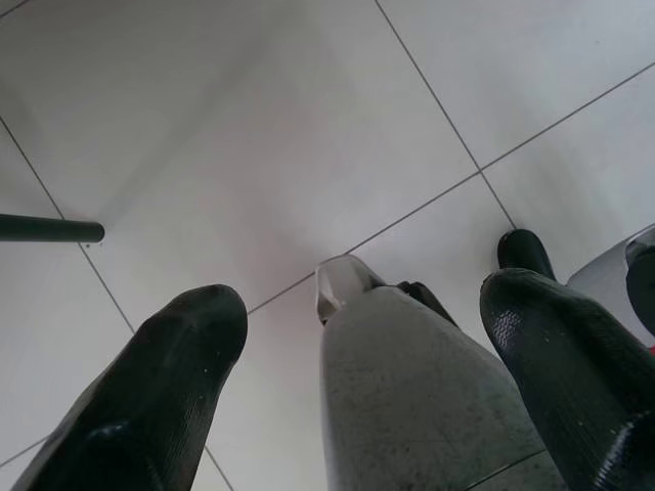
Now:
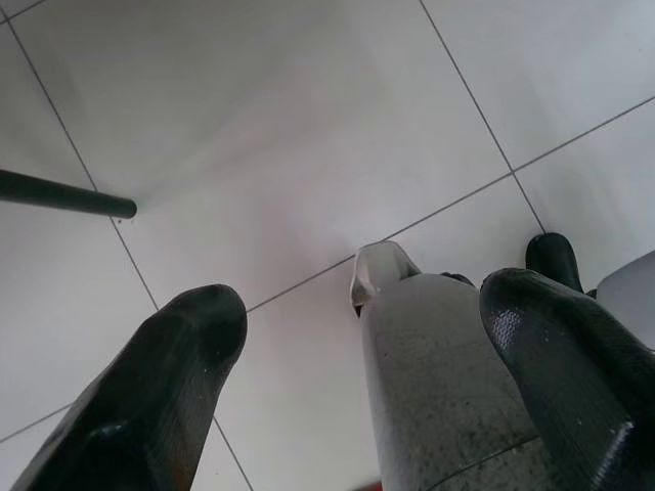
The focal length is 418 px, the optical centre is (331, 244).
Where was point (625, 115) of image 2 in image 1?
[589, 106]
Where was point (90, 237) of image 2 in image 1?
[59, 264]
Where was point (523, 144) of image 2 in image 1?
[489, 142]
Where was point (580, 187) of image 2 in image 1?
[549, 181]
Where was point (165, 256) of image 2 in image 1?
[137, 278]
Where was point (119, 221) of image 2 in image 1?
[87, 246]
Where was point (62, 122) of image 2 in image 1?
[21, 148]
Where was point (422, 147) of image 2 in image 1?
[388, 152]
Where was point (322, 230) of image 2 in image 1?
[293, 242]
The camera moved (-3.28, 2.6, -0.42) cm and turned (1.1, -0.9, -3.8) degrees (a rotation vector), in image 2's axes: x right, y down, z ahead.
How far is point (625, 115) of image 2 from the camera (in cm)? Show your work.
In image 1: (589, 106)
Lens distortion: small
With the camera's turn undone = (589, 106) rotated by (-1.1, 0.9, 3.8) degrees = (605, 131)
Parallax in x = 605 − 625 = -20 px
Pixels from centre = 605 − 331 = 274 px
Depth = (focal length × move right − pixels from centre × move ahead) / parallax = (418 × (-3.28) − 274 × (-0.42)) / (-20) = (-1371.04 − (-115.08)) / (-20) = -1255.96 / (-20) = 62.8 cm
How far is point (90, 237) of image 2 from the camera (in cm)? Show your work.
In image 1: (59, 264)
Lens distortion: small
With the camera's turn undone = (59, 264) rotated by (-1.1, 0.9, 3.8) degrees = (67, 254)
Parallax in x = 67 − 90 = -23 px
Pixels from centre = 67 − 331 = -264 px
Depth = (focal length × move right − pixels from centre × move ahead) / parallax = (418 × (-3.28) − (-264) × (-0.42)) / (-23) = (-1371.04 − 110.88) / (-23) = -1481.92 / (-23) = 64.4 cm
